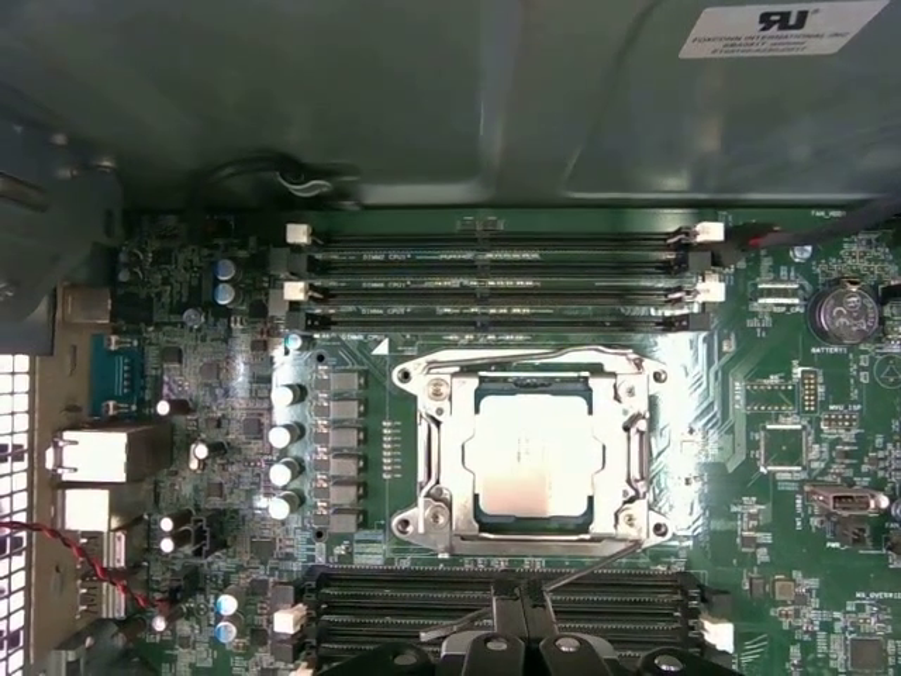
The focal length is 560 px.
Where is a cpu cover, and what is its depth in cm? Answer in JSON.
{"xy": [438, 458], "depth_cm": 20.3}
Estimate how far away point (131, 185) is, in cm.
18.5
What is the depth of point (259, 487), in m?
0.210
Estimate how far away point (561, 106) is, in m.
0.134
